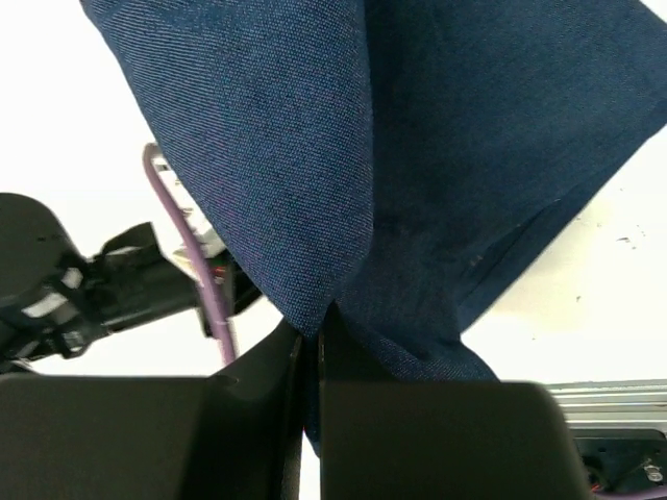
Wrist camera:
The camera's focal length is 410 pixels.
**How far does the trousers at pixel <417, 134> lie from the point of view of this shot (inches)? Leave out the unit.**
9.2

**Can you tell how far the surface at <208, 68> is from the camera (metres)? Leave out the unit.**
0.107

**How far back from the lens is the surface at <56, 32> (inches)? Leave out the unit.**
13.6

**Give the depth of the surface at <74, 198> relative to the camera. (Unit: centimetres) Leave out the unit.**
42.9

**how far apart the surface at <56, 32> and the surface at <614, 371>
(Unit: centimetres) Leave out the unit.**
55.2

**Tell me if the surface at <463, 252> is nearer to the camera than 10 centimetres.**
No.

